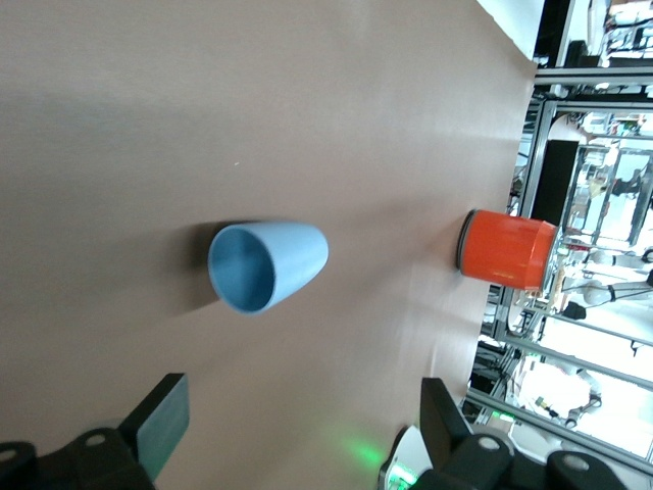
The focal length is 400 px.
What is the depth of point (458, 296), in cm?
108.0
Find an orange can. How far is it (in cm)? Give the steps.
Position in the image: (504, 249)
Edge pixels: (459, 238), (547, 259)
Size in the image = sqrt((547 - 459)**2 + (259 - 238)**2) = 90 px
Actual size ~ 19.8 cm
Depth = focal length * actual size / size in the image = 400 * 19.8 / 90 = 88.0 cm
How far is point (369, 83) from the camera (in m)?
0.501
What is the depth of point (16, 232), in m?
0.230
